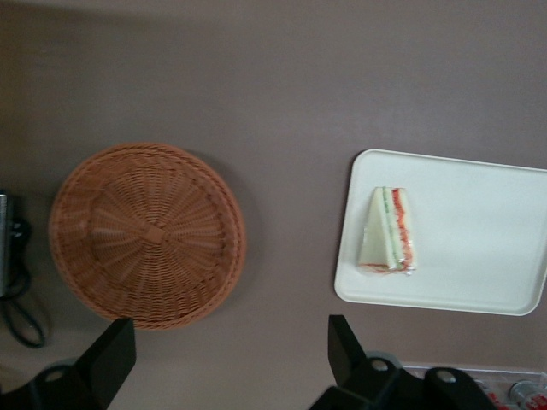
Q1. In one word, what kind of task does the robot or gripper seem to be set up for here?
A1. Pick-and-place

Q2. Which of the cream tray near x=479, y=255 and the sandwich near x=391, y=231 is at the front, depth-wise? Reply in plain English.
A2. The sandwich is closer to the camera.

Q3. From the camera, how far is the spot at x=486, y=69? Report lengths in m. Reply in plain English.
A3. Looks like 0.527 metres.

Q4. Roughly how far is the spot at x=508, y=84 from the reddish-brown woven basket near x=147, y=235 in the actual scene? Report lengths in m. Reply in plain English.
A4. approx 0.635 metres

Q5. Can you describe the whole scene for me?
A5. A plain greyish surface holds a round woven basket on the left and a pale rectangular tray on the right, with a wedge-shaped sandwich lying on the tray. Two black gripper fingers reach in from the bottom edge. A dark cable shows at the left edge, and part of a clear container with items in it is visible at the lower right.

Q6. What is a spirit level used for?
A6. It is used to check whether a surface is perfectly horizontal or vertical.

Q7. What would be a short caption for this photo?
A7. Sandwich on a tray beside an empty basket

